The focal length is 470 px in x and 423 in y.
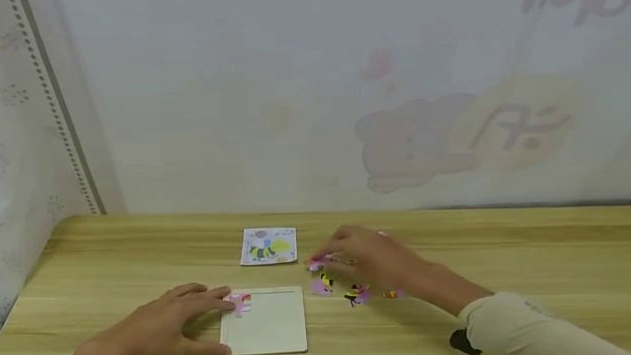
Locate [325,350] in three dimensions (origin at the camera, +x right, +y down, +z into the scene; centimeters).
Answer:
(1.3, 23.8, 55.8)

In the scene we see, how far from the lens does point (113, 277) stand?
633 mm

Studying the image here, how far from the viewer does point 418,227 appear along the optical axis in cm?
73.5

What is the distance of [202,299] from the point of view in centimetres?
56.9

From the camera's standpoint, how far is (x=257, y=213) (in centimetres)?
75.5

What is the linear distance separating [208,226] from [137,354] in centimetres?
29.4

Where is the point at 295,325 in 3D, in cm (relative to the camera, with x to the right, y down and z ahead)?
(-2.5, 21.2, 58.6)

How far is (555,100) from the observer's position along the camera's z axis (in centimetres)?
67.2

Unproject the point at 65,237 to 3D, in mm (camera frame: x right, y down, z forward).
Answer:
(-394, 104, 697)

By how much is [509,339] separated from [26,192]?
0.62m

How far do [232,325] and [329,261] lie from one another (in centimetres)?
16.4

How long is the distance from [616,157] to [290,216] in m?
0.49

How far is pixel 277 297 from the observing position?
2.050ft

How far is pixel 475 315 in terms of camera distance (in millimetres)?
470

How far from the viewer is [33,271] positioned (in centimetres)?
64.2

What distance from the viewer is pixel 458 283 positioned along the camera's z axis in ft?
1.70
